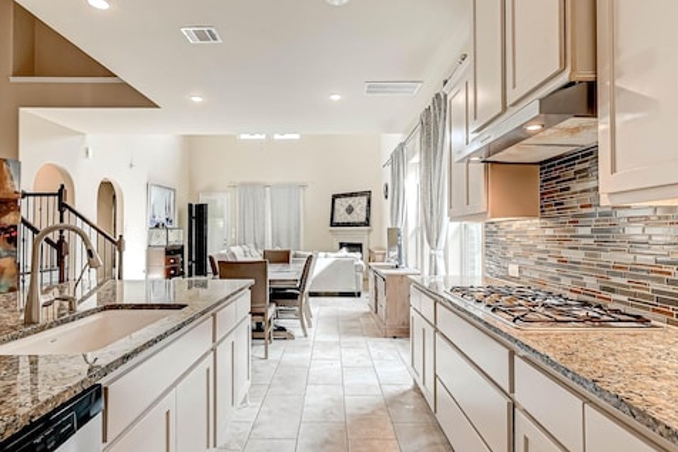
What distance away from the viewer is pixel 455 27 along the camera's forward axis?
9.92 ft

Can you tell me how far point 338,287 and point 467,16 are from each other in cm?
582

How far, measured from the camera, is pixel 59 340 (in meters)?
1.58

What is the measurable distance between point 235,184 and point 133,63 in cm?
726

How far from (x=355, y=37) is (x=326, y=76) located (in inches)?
29.4

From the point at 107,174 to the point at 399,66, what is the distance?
5227 mm

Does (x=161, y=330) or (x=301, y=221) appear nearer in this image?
(x=161, y=330)

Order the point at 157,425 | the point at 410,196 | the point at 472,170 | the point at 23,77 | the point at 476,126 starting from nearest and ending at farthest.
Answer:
the point at 157,425 → the point at 476,126 → the point at 472,170 → the point at 23,77 → the point at 410,196

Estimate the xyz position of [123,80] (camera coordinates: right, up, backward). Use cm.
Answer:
(-223, 150, -435)

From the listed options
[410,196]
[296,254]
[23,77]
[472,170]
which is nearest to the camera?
[472,170]

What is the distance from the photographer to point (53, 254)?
555 centimetres

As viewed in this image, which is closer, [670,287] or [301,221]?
[670,287]

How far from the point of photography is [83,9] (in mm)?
2706

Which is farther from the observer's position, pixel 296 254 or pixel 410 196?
pixel 296 254

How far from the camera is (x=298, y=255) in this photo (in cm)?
907

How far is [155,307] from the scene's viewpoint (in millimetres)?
1928

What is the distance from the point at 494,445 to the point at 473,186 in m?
1.49

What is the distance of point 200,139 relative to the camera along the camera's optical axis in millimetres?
10835

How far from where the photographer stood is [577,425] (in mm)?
1055

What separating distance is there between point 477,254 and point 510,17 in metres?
2.48

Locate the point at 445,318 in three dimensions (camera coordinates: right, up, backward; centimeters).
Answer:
(57, -50, -229)

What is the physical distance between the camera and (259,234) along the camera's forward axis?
34.7 ft

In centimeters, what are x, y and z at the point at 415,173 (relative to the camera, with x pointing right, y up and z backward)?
(109, 76, -615)
